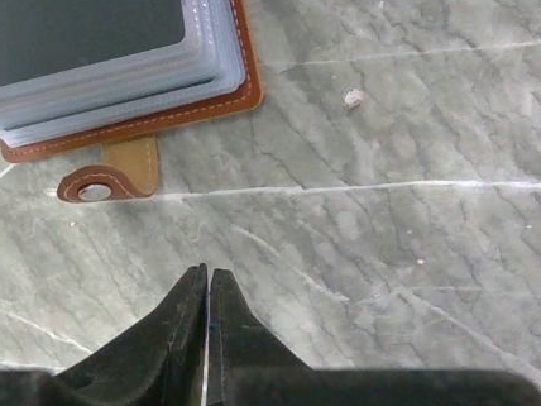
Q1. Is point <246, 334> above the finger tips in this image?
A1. No.

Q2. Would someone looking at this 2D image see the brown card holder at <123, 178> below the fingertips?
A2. No.

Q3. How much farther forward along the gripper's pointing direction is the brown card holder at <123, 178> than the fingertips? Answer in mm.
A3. Roughly 30 mm ahead of the tips.

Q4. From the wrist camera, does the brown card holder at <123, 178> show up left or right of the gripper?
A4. Left, that's it.

